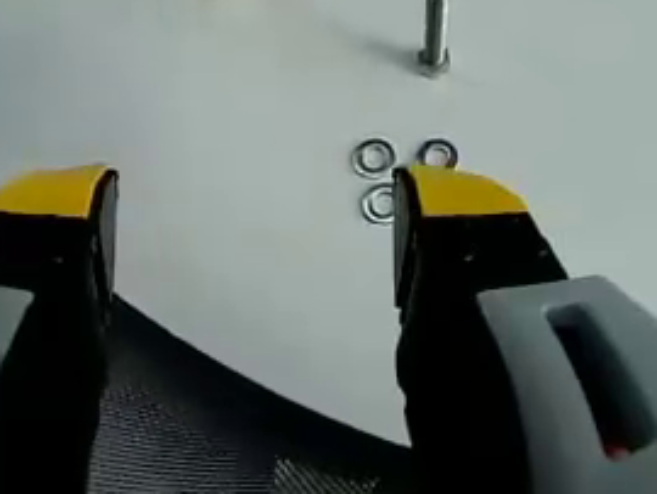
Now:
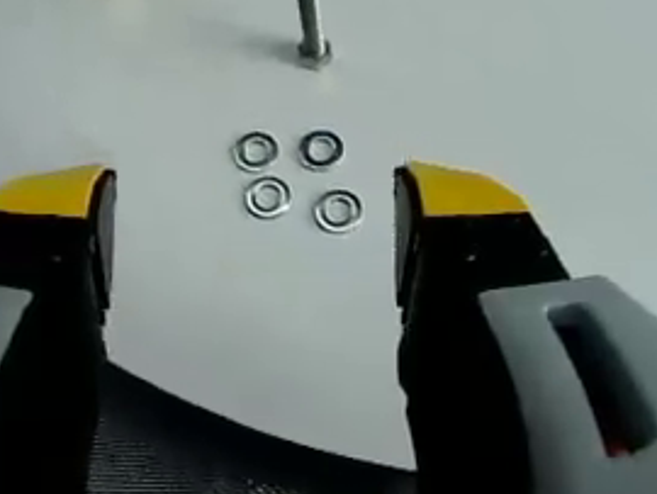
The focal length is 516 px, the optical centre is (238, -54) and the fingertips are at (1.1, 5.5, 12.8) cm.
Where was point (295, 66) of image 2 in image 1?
[413, 74]
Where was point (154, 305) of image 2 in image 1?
[262, 309]
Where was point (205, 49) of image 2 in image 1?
[323, 55]
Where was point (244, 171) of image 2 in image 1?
[362, 177]
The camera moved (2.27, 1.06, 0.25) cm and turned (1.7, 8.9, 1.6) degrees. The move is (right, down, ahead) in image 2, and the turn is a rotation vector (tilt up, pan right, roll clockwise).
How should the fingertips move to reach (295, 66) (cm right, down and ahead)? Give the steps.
In image 1: (413, 74)
Lens distortion: too large to triangulate
Depth ≈ 24.7 cm
Right of the camera ≈ 2.8 cm
Down from the camera ≈ 5.9 cm
From the fingertips = (right, down, depth) − fingertips = (2.8, 5.9, 24.7) − (1.1, 5.5, 12.8) = (1.7, 0.4, 11.9) cm
Between the fingers? no
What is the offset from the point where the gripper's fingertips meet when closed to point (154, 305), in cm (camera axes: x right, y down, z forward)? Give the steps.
In image 1: (262, 309)
Lens distortion: too large to triangulate
Depth ≈ 17.5 cm
Right of the camera ≈ -3.5 cm
Down from the camera ≈ 15.0 cm
From the fingertips = (right, down, depth) − fingertips = (-3.5, 15.0, 17.5) − (1.1, 5.5, 12.8) = (-4.6, 9.5, 4.7) cm
Between the fingers? no
